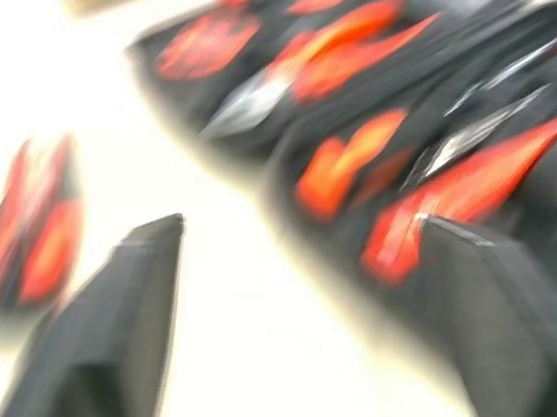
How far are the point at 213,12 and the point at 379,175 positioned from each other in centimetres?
16.2

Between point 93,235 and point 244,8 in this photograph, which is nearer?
point 93,235

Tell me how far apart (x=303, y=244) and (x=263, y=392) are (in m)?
0.060

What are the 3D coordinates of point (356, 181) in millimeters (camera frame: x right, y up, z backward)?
(31, 11, -190)

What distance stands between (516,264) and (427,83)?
0.530 ft

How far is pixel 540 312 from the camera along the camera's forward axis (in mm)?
67

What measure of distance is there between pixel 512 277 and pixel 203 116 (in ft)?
0.610

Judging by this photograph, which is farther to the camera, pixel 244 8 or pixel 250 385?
pixel 244 8

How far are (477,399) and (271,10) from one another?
0.256 meters

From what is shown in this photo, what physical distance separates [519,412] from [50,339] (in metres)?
0.069

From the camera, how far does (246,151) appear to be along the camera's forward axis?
0.724 feet

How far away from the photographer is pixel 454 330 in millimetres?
88

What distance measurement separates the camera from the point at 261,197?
0.203 m

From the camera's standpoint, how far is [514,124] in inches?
8.07

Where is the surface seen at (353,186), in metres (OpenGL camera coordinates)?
(0.030, 0.009, -0.189)

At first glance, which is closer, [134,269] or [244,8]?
[134,269]

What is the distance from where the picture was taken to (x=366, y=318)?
162mm

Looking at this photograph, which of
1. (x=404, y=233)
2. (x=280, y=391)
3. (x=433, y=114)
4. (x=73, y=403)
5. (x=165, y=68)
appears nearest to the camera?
(x=73, y=403)

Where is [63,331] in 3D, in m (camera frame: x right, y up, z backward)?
(-0.030, -0.017, -0.065)

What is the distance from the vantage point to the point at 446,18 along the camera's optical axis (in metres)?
0.259

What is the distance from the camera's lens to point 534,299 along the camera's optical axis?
69 millimetres

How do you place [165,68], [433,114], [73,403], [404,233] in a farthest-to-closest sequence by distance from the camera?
[165,68]
[433,114]
[404,233]
[73,403]

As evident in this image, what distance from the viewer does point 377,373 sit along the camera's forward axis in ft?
0.490
